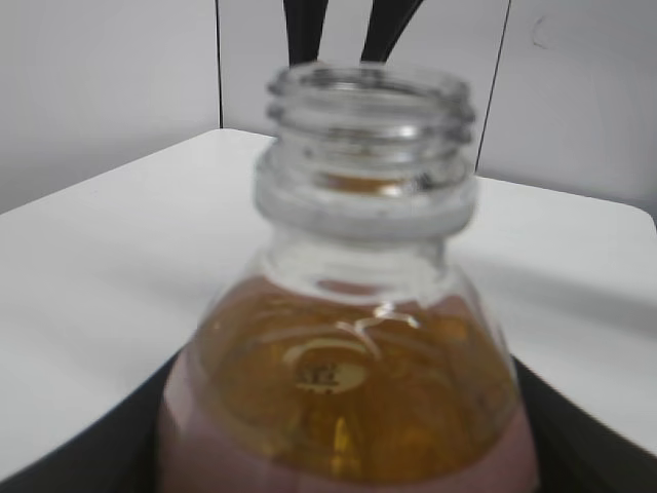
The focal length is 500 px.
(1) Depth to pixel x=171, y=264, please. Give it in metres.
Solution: The camera is 0.390 m from pixel x=171, y=264.
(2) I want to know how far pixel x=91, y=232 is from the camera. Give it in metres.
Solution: Estimated at 0.427 m.
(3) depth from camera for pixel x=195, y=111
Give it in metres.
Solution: I'd say 0.689 m.
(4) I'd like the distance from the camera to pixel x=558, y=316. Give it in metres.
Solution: 0.353 m or so.
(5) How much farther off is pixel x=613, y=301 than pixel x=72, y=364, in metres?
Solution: Around 0.082 m deeper.
